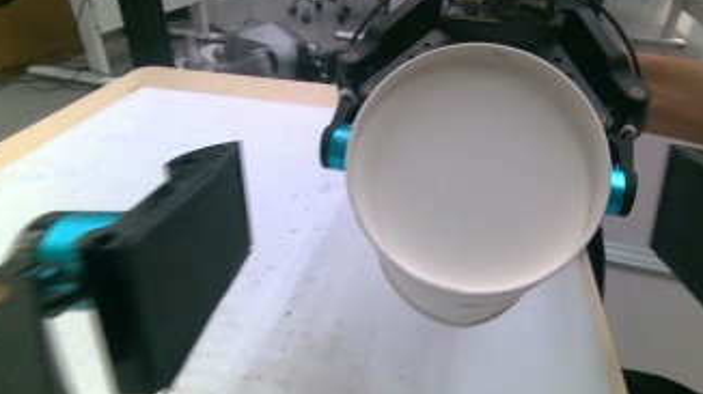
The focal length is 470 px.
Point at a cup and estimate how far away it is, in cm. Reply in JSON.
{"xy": [479, 153], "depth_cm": 12.9}
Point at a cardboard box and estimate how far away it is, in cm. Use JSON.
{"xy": [11, 20], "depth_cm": 198.2}
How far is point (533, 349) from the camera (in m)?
0.288
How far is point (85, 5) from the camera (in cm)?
182.1
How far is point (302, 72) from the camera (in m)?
1.994
